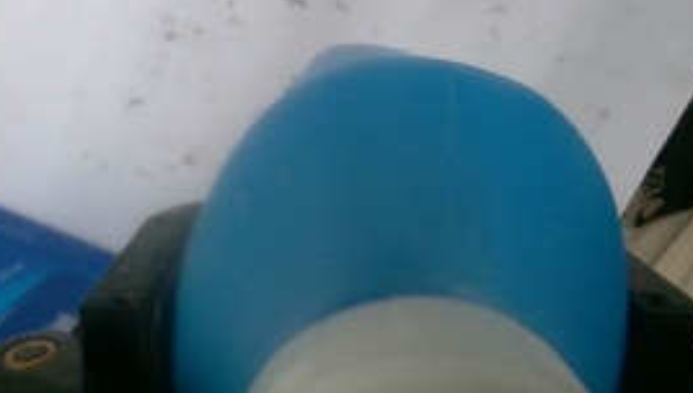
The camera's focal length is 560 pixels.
Between point (x=257, y=24) and point (x=658, y=319), which is at greater depth? -> point (x=257, y=24)
